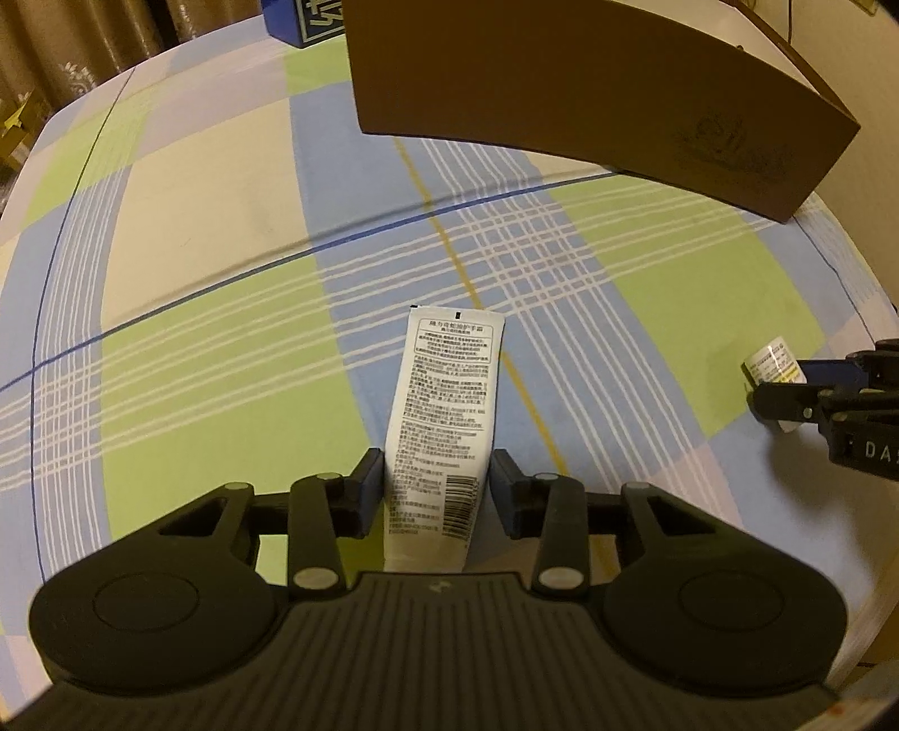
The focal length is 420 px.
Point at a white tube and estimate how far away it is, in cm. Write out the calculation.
Position in the image: (444, 399)
Edge pixels: (387, 436), (491, 446)
Size in the image = sqrt((491 - 387)**2 + (446 - 436)**2) = 104 px
Physical size ~ 4.0 cm
Distance from the camera = focal length * physical size / size in the image = 420 * 4.0 / 104 = 16.2 cm
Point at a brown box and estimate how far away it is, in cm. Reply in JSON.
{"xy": [607, 82], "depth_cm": 18.8}
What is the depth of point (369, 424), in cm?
17.8
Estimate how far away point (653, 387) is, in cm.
18.5
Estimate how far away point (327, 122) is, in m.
0.26
